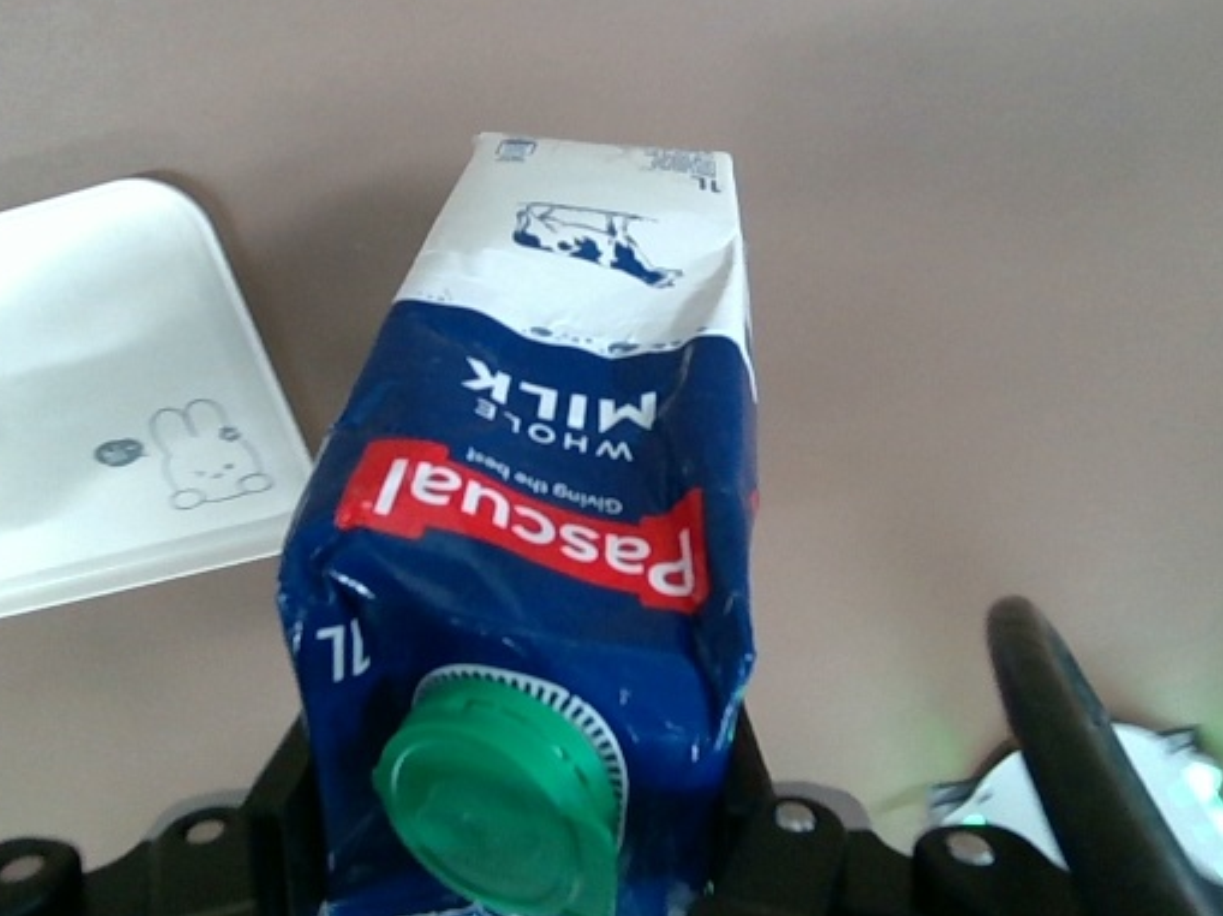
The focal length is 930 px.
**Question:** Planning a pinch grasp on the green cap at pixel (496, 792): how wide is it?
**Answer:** Approximately 3.0 centimeters

